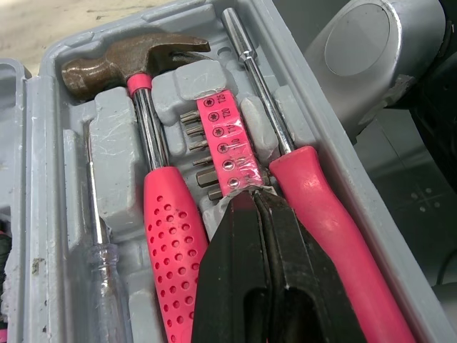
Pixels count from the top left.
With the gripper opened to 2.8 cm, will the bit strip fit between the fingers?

Yes.

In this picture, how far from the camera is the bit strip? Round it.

Roughly 11 cm.

